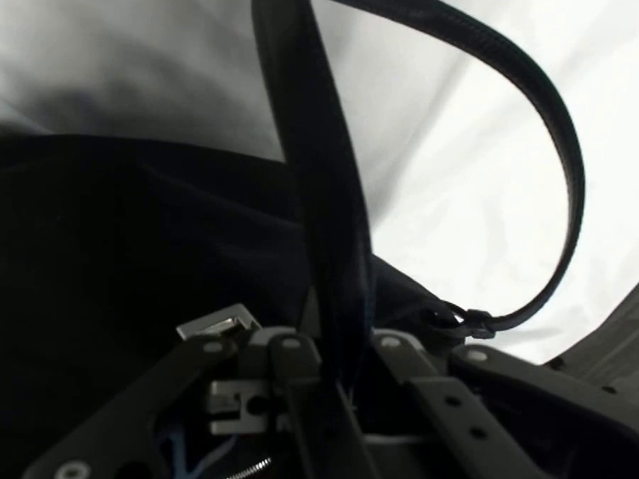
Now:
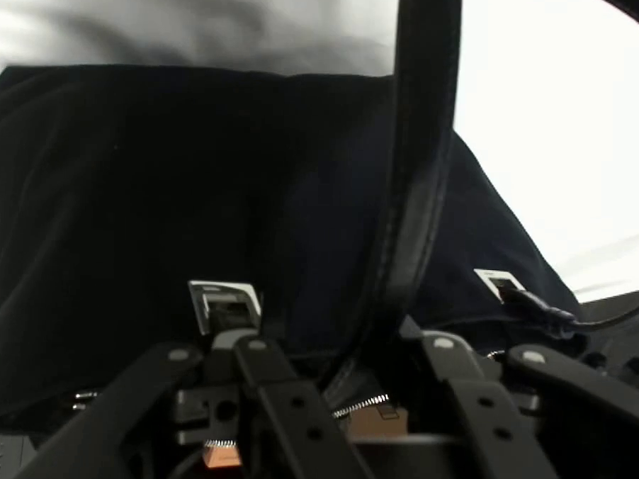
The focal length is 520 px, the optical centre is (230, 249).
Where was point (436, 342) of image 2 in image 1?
on the gripper
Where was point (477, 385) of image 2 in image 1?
on the gripper
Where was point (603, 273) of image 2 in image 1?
hidden
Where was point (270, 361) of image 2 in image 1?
on the gripper
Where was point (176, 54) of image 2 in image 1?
[80, 95]
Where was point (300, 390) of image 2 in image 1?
on the gripper
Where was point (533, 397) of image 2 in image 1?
on the gripper
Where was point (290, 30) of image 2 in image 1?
[213, 98]
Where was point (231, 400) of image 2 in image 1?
on the gripper
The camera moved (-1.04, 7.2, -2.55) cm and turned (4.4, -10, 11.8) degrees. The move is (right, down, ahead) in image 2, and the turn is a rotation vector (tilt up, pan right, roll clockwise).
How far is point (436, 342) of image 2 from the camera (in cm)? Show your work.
In image 1: it moves with the camera, so can't triangulate
Estimated depth ≈ 13.0 cm
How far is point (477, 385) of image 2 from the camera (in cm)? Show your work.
In image 1: it moves with the camera, so can't triangulate
Estimated depth ≈ 10.3 cm
